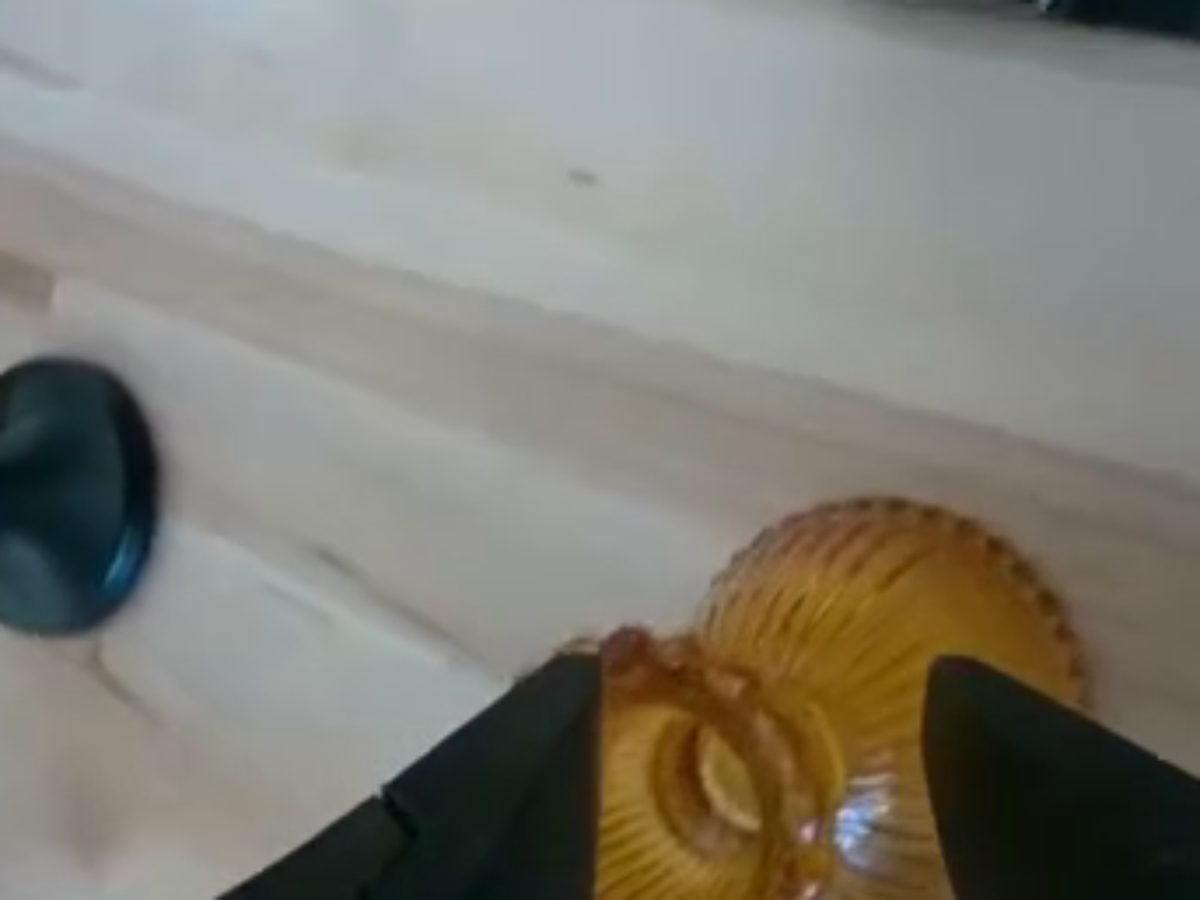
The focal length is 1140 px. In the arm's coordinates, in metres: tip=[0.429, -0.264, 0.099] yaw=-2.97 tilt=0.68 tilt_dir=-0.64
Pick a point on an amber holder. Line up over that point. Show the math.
Amber holder: at (883, 621)
Spot straight below the gripper: (777, 701)
Offset right in the image ≈ -0.001 m
Offset up in the image ≈ 0.008 m
Image right, in the arm's axes = (cos(yaw), sin(yaw)) = (cos(-2.97), sin(-2.97)) = (-0.985, -0.171)
Image up, in the arm's axes = (-sin(yaw), cos(yaw)) = (0.171, -0.985)
Move = offset right · image right + offset up · image up = -0.001 · (-0.985, -0.171) + 0.008 · (0.171, -0.985) = (0.002, -0.008) m
Target = tip + move = (0.429, -0.264) + (0.002, -0.008) = (0.431, -0.272) m
Distance to move = √(0.002² + (-0.008)²) = 0.008 m
Already lined up (within 0.02 m)? 0.008 < 0.02, so yes
